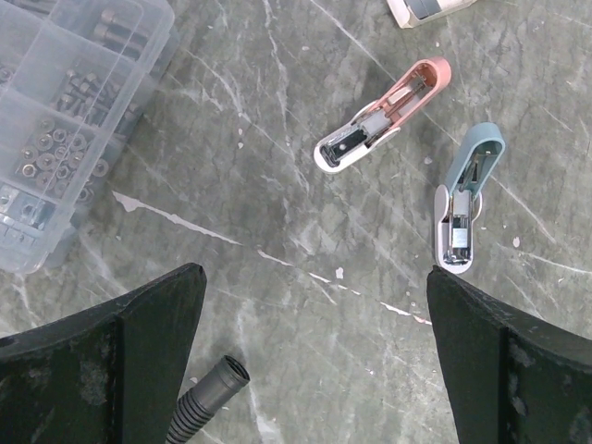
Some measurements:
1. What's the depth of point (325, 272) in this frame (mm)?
298 mm
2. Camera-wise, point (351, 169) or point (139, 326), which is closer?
Point (139, 326)
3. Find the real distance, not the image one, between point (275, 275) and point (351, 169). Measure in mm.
99 mm
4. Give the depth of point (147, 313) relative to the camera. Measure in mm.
106 mm
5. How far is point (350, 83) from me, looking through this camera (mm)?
314 mm
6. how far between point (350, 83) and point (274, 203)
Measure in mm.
113 mm
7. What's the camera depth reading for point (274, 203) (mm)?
303 mm
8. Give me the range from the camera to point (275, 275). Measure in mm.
298 mm
